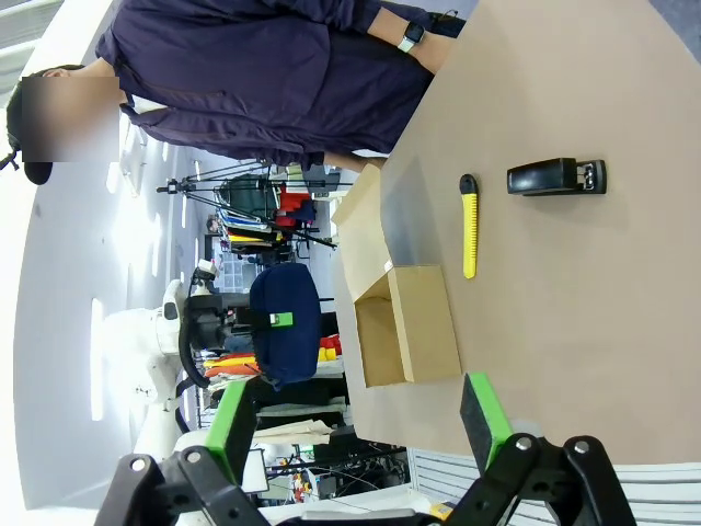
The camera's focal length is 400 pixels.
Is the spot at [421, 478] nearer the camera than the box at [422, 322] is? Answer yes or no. no
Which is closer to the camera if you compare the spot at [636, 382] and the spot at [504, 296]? It looks like the spot at [636, 382] is nearer.
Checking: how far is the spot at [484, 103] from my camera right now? It's about 48.2 centimeters away.
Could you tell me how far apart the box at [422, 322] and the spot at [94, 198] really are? approx 379.3 centimeters
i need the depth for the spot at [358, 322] It's 80.5 centimeters away.
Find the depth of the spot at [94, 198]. It's about 325.0 centimeters away.
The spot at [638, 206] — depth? Looks like 28.2 centimeters.
